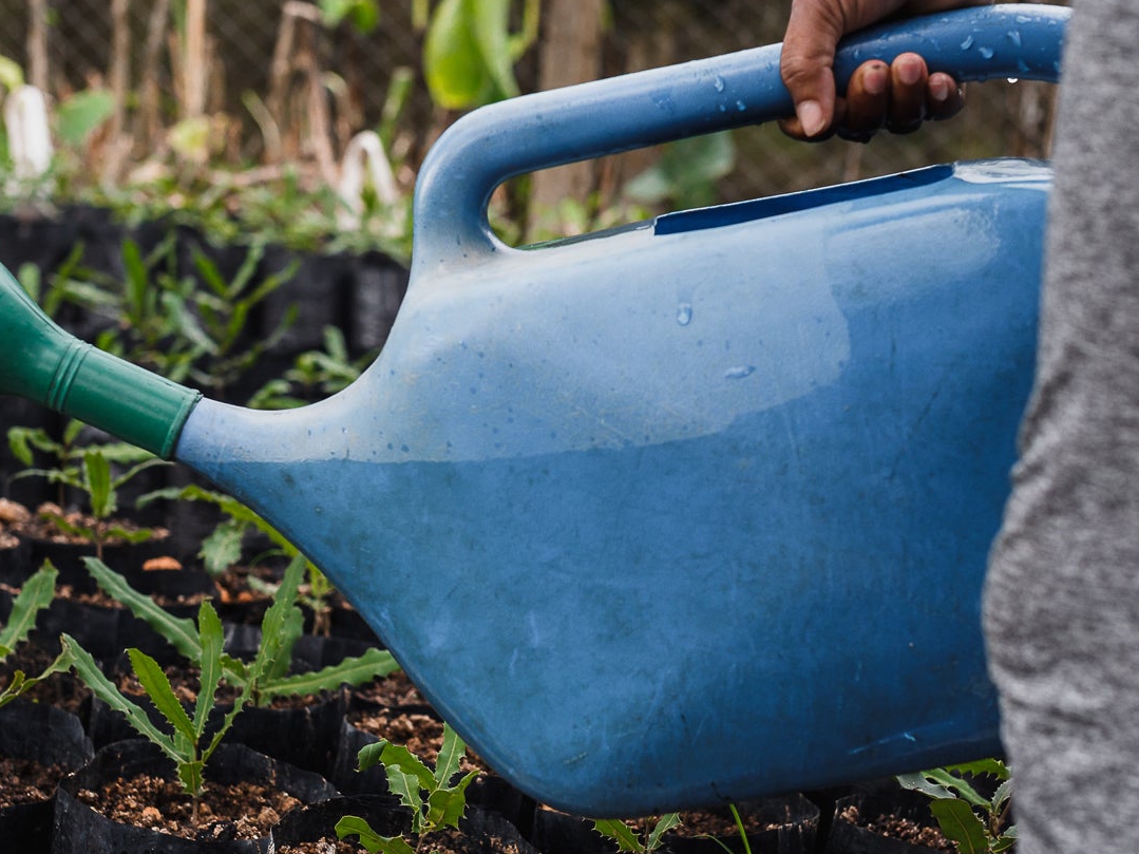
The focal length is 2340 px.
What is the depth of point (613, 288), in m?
0.839
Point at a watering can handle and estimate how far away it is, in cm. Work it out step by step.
Position in the image: (689, 109)
Endpoints: (420, 183), (1064, 14)
Size in the image = √((1064 - 420)² + (183 - 14)²) = 666 px
True size ≈ 25.5 cm
Distance from the camera = focal length · true size / size in the image = 2340 · 25.5 / 666 = 89.6 cm
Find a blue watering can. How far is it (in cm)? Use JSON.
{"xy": [610, 438], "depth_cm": 83.7}
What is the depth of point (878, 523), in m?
0.829
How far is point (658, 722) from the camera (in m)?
0.854
